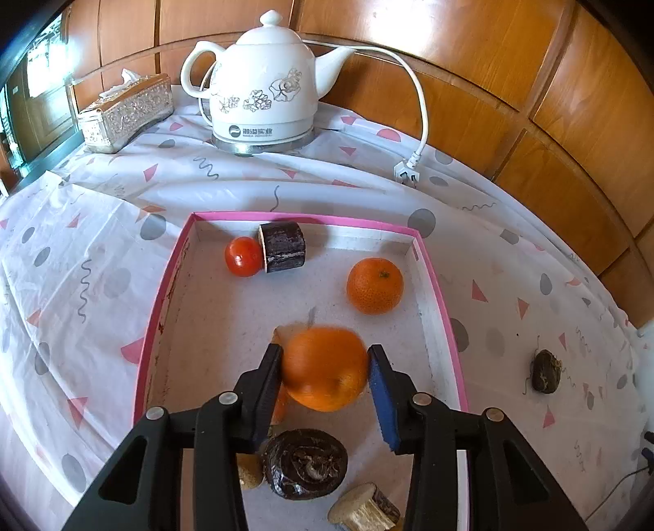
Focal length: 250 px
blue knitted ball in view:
False
dark cut cylinder pixel:
(283, 246)
pixel of the red tomato:
(243, 256)
the pink-rimmed box located at (440, 302) range from camera:
166 mm
